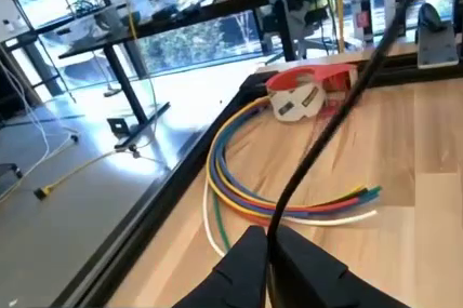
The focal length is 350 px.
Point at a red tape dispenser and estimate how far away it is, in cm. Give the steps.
Location: (306, 89)
Edge pixels: (309, 66), (317, 113)
Span in the image = √((317 - 309)² + (113 - 66)²) = 48 px
Actual span ≈ 7.5 cm
Depth = focal length · actual span / span in the image = 350 · 7.5 / 48 = 54.7 cm
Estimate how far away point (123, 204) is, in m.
2.101
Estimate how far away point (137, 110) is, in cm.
297.3
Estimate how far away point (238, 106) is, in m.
0.615
